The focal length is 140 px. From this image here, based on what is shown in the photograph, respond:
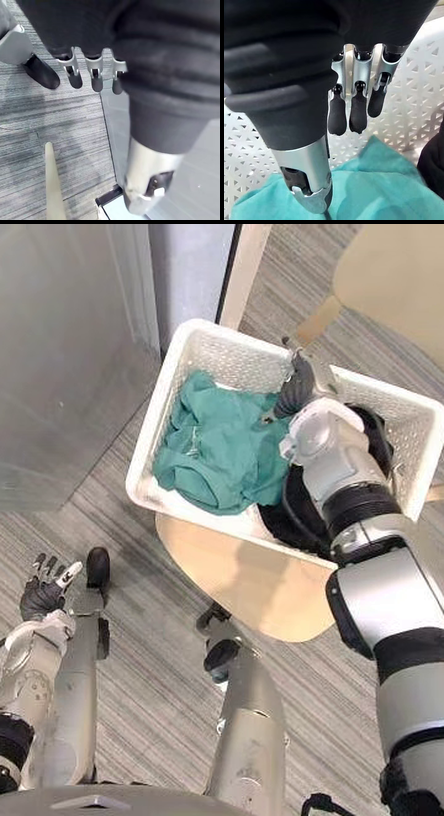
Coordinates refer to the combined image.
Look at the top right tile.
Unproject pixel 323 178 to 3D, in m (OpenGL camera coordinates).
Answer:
(-0.005, -0.036, -0.071)

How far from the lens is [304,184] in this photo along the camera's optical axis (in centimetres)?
6.9

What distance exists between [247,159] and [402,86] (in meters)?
0.24

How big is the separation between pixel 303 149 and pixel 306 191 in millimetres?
27

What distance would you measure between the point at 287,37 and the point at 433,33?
13.4 cm

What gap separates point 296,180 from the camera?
2.65 inches

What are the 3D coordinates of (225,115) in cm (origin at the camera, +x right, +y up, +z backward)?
(-13.5, -0.7, -17.8)

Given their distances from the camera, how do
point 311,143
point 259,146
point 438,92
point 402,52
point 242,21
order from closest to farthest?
point 242,21 → point 311,143 → point 402,52 → point 438,92 → point 259,146

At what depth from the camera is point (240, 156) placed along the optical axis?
0.22 meters

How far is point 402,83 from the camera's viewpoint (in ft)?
0.49

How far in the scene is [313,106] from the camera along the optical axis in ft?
0.18

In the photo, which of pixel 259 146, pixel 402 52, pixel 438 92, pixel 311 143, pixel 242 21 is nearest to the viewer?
pixel 242 21

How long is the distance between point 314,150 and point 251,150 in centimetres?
19.4

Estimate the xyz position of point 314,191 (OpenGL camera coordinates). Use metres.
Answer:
(-0.010, -0.042, -0.071)

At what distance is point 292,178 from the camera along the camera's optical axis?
0.219 feet

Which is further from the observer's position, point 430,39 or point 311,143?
point 430,39

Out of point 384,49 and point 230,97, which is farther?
point 384,49

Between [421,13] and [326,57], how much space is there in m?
0.04

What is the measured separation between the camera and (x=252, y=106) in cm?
4.9

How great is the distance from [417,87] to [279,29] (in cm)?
15.5

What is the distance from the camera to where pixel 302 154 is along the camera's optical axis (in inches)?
2.42

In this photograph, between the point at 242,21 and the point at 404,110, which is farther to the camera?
the point at 404,110

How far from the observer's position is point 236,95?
0.165ft
